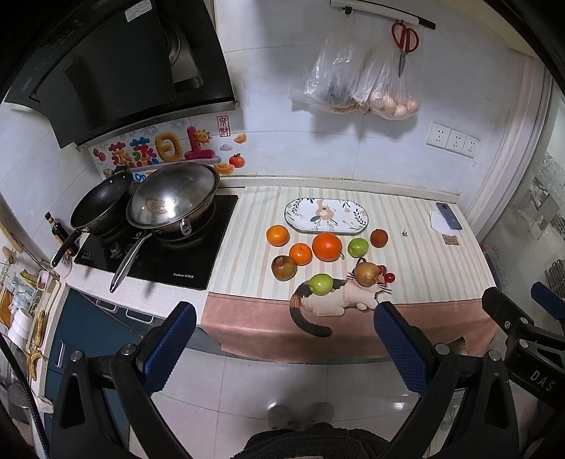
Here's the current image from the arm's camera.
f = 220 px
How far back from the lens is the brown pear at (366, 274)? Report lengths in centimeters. 51.5 cm.
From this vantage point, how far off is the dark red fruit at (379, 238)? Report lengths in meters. Approximately 0.610 m.
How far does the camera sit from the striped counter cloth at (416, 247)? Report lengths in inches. Close to 24.6 in.
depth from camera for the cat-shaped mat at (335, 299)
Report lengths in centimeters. About 52.7 cm.
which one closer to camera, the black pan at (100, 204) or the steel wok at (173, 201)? The steel wok is nearer the lens.
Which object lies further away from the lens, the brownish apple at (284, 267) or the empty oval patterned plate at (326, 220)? The empty oval patterned plate, I'd say.
